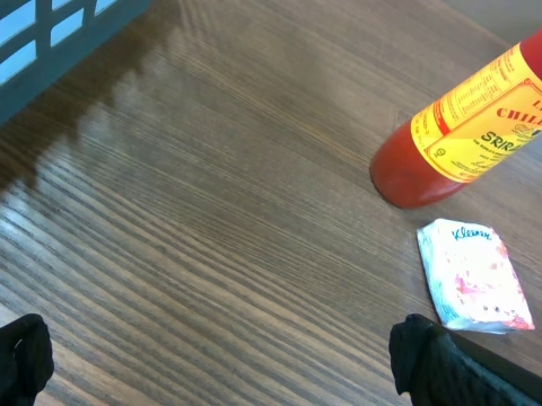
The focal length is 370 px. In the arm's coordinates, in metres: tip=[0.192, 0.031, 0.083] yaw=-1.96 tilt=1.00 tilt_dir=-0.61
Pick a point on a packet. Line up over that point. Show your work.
Packet: pixel (478, 294)
Where the gripper would land: (159, 366)
Gap right in the image ≈ 0.197 m
Gap up in the image ≈ 0.046 m
Image right, in the arm's axes = (cos(yaw), sin(yaw)) = (cos(-1.96), sin(-1.96)) = (-0.379, -0.925)
Image up, in the arm's axes = (-sin(yaw), cos(yaw)) = (0.925, -0.379)
Move = gap right × image right + gap up × image up = 0.197 × (-0.379, -0.925) + 0.046 × (0.925, -0.379) = (-0.032, -0.200) m
Target = tip + move = (0.192, 0.031) + (-0.032, -0.200) = (0.160, -0.169) m
Distance to move = √((-0.032)² + (-0.200)²) = 0.203 m
Lined up already (within 0.02 m)? 0.203 ≥ 0.02, so no
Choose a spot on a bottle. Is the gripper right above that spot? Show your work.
Bottle: pixel (525, 90)
Where the gripper would land: (159, 366)
Gap right in the image ≈ 0.161 m
Gap up in the image ≈ 0.129 m
Image right, in the arm's axes = (cos(yaw), sin(yaw)) = (cos(-1.96), sin(-1.96)) = (-0.379, -0.925)
Image up, in the arm's axes = (-sin(yaw), cos(yaw)) = (0.925, -0.379)
Move = gap right × image right + gap up × image up = 0.161 × (-0.379, -0.925) + 0.129 × (0.925, -0.379) = (0.058, -0.198) m
Target = tip + move = (0.192, 0.031) + (0.058, -0.198) = (0.250, -0.167) m
Distance to move = √(0.058² + (-0.198)²) = 0.206 m
Lined up (within 0.02 m)? 0.206 ≥ 0.02, so no
